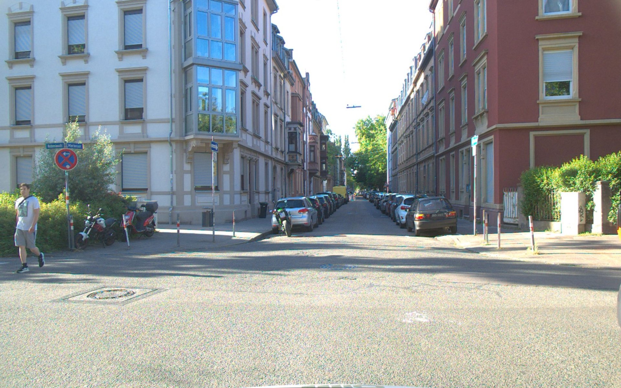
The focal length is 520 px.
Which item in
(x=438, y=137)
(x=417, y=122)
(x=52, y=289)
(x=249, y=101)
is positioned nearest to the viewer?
(x=52, y=289)

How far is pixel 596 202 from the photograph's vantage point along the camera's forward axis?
16.7 m

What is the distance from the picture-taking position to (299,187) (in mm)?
54729

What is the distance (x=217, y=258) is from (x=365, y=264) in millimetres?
4151

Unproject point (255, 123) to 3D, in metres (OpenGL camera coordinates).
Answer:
(-3.72, 4.03, -32.52)

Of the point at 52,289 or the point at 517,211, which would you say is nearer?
the point at 52,289

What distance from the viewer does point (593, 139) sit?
2053 cm

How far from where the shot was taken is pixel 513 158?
837 inches

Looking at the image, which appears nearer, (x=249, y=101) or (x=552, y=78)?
(x=552, y=78)

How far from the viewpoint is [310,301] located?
24.7 feet

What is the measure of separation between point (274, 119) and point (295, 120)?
9.90 m

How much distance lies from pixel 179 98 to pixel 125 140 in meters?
3.43

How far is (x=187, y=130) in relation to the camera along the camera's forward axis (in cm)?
2505

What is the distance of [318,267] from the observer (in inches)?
436

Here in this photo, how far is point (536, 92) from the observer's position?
828 inches

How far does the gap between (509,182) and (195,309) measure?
1727 centimetres

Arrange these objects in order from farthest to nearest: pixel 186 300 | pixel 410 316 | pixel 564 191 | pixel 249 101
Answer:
1. pixel 249 101
2. pixel 564 191
3. pixel 186 300
4. pixel 410 316

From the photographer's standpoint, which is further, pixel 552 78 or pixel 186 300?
pixel 552 78

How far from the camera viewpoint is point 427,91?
143 ft

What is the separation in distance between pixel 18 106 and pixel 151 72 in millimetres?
7979

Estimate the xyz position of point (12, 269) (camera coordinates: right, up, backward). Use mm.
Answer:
(-7019, -1730, -12104)

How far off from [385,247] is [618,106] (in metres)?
11.7

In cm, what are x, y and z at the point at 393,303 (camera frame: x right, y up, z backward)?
(109, -149, -725)
